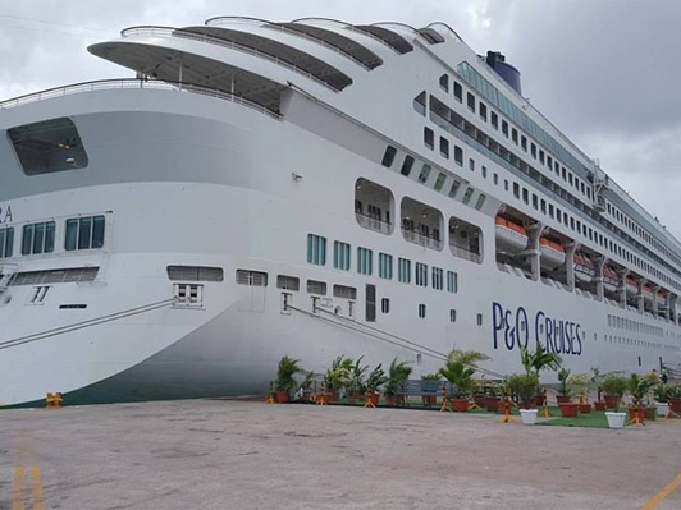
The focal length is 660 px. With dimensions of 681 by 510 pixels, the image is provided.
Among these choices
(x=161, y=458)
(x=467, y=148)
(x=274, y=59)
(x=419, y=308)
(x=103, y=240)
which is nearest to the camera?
(x=161, y=458)

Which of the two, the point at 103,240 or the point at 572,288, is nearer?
the point at 103,240

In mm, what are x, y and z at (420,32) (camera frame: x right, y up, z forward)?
(3721, 10371, 30866)

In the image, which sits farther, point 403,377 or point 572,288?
point 572,288

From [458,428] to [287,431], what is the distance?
11.3 ft

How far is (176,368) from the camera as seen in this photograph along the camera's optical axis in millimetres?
17869

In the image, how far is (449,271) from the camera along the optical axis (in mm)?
29996

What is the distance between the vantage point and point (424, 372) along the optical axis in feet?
88.5

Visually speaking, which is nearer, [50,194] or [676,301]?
[50,194]

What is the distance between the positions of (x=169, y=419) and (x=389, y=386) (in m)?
7.41

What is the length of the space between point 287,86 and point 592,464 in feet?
51.3

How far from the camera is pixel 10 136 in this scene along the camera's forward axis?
19.7 meters

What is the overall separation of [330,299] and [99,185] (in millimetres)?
8314

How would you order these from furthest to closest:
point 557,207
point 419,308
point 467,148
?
point 557,207, point 467,148, point 419,308

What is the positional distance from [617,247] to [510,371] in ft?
92.0

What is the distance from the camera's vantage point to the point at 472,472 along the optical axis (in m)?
8.06

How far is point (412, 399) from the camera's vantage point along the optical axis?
880 inches

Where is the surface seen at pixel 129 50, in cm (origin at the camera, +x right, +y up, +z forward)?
(-702, 683, 2181)

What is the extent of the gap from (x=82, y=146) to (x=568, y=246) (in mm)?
35919

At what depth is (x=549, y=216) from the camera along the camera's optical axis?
42435 mm

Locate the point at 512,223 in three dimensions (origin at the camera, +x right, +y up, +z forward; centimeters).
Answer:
(1000, 186, 3870)

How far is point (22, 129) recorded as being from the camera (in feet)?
63.9

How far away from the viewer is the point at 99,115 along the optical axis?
1816 centimetres
